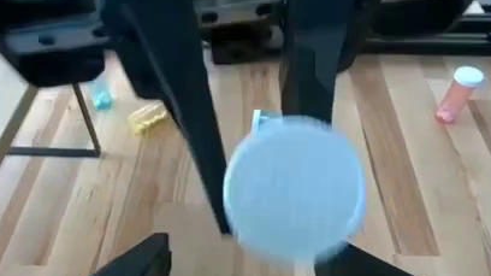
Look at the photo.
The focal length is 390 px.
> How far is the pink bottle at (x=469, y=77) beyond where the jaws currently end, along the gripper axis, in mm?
320 mm
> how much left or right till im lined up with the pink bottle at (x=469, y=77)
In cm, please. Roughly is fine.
Right: 25 cm
